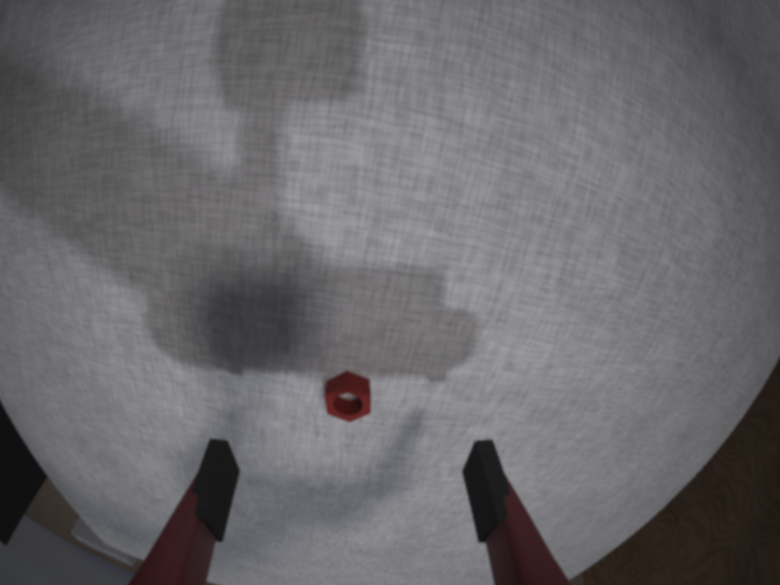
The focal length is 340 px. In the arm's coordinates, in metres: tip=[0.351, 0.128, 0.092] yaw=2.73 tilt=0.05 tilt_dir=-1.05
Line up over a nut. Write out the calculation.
Nut: at (347, 405)
Going straight down, the gripper lands at: (355, 393)
Offset right in the picture ≈ -0.004 m
Offset up in the picture ≈ -0.013 m
Picture right, in the arm's axes = (cos(yaw), sin(yaw)) = (cos(2.73), sin(2.73)) = (-0.916, 0.400)
Picture up, in the arm's axes = (-sin(yaw), cos(yaw)) = (-0.400, -0.916)
Move = offset right × picture right + offset up × picture up = -0.004 × (-0.916, 0.400) + (-0.013) × (-0.400, -0.916) = (0.009, 0.010) m
New position = tip + move = (0.351, 0.128) + (0.009, 0.010) = (0.360, 0.138) m
Distance to move = √(0.009² + 0.010²) = 0.013 m
Lined up already (within 0.02 m)? 0.013 < 0.02, so yes
